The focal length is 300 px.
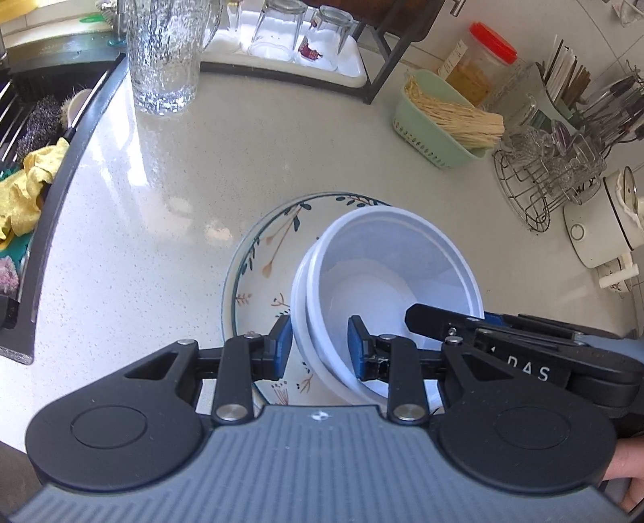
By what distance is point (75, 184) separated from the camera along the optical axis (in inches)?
8.03

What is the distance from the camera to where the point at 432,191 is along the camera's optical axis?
1.144 ft

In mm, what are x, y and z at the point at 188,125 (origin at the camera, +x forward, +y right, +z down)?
(266, -135, -130)

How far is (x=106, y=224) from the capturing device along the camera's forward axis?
0.674 ft

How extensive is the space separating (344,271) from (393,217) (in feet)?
0.143

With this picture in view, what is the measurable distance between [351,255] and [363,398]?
0.089 meters

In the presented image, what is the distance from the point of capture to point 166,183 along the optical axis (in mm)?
237

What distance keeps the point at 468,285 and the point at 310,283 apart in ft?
0.357

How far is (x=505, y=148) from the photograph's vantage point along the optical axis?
43.9 cm

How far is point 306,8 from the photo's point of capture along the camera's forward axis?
11.15 inches

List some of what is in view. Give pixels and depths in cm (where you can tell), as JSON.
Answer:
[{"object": "white bowl", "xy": [387, 278], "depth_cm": 19.3}, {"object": "white appliance", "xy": [600, 233]}, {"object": "wire rack", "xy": [543, 177]}, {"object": "textured glass jug", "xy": [165, 56]}, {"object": "floral-patterned plate", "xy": [262, 258], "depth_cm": 20.1}]

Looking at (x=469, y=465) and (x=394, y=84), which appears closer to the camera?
(x=469, y=465)

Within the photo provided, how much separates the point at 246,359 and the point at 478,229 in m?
0.363

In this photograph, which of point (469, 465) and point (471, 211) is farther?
point (471, 211)

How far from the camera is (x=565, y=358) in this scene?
0.275 feet

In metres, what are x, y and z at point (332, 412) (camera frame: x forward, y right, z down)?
(0.060, 0.003, 0.035)

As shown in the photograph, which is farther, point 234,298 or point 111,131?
point 111,131

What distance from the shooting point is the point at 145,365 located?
0.243 feet
